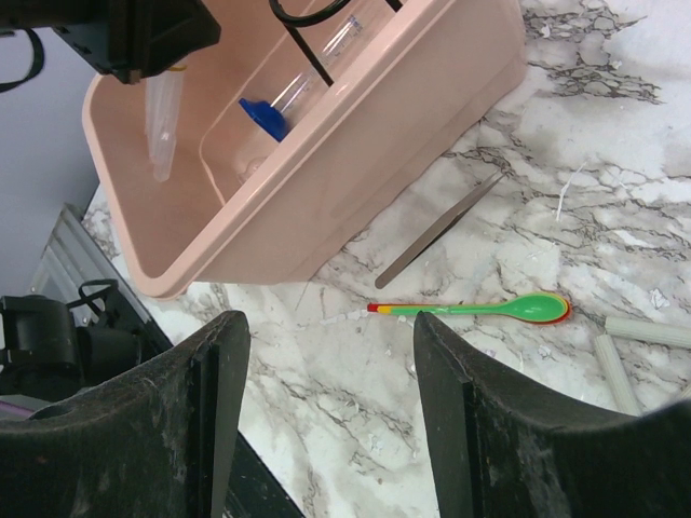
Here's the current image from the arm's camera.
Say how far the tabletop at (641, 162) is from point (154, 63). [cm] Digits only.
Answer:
29.6
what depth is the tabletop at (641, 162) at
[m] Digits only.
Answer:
0.275
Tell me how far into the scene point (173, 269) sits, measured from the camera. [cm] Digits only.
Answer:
27.1
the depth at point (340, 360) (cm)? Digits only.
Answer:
37.1
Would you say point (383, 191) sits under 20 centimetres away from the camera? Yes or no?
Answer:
no
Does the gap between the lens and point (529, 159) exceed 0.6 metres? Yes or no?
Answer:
no
